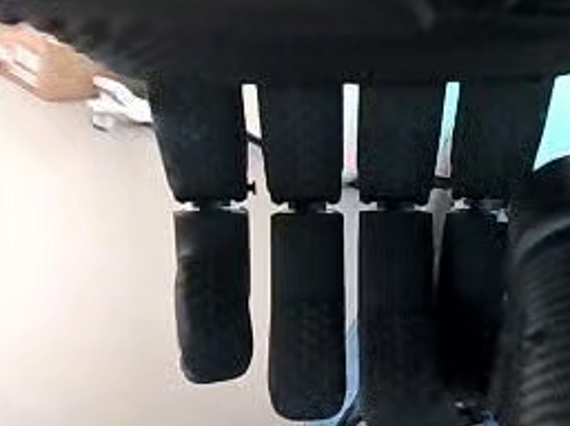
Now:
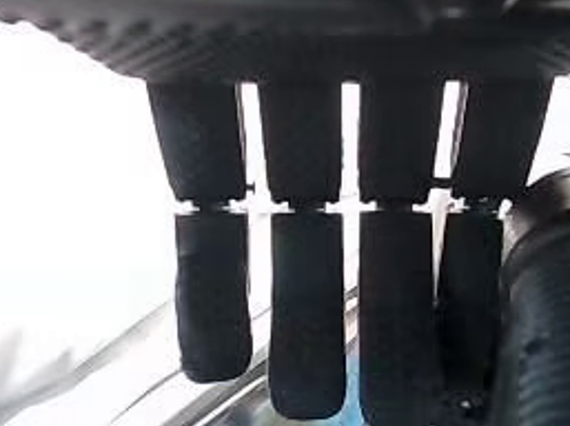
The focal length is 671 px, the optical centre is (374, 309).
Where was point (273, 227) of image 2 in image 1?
moved
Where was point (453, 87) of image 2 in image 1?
moved
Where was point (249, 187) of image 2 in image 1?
moved
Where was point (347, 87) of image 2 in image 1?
moved
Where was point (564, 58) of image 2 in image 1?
on the gripper
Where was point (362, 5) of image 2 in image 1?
on the gripper
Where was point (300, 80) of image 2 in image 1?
on the gripper
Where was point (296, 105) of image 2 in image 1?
on the gripper
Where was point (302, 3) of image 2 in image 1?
on the gripper
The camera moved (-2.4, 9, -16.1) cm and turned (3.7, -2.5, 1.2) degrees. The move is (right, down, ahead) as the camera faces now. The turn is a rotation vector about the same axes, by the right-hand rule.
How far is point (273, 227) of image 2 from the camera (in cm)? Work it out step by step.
Match in image 1: it moved, so can't triangulate
Depth ~ 11.2 cm
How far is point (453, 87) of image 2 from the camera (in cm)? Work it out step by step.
Match in image 1: it moved, so can't triangulate
Depth ~ 9.7 cm
